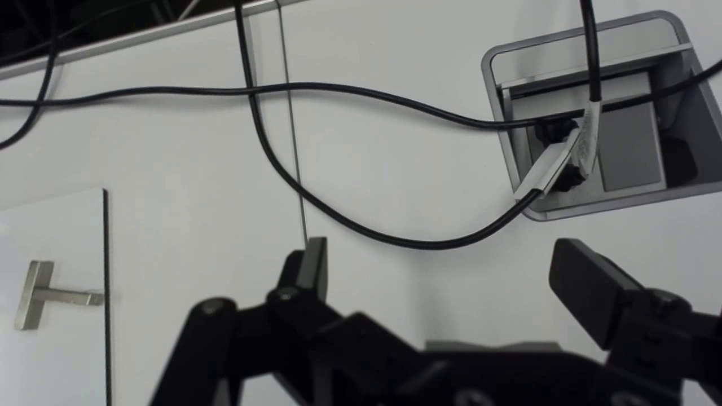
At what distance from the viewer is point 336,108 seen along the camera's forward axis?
385mm

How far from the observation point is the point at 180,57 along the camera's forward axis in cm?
42.9

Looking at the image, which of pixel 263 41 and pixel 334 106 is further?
pixel 263 41

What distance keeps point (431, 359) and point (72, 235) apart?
16.67 inches

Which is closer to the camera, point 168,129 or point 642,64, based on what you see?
point 642,64

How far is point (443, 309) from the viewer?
0.326 meters

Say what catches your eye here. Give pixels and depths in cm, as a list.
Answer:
- table socket box (632, 186): 32.7 cm

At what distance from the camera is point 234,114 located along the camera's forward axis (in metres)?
0.402

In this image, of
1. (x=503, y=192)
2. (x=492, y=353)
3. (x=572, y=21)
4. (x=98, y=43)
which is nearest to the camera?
(x=492, y=353)

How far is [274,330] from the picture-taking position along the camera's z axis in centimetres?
11.3

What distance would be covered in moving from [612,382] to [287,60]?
0.391 m

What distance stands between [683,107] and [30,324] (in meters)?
0.593

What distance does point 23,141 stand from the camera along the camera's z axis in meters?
0.436

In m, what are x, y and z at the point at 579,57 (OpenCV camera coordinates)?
(0.186, -0.124, 0.353)

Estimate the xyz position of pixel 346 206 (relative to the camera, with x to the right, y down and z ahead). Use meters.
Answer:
(-0.013, 0.003, 0.360)

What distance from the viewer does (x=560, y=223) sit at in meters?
0.326

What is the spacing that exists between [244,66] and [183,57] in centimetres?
7.7

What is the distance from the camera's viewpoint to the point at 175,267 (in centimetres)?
37.3
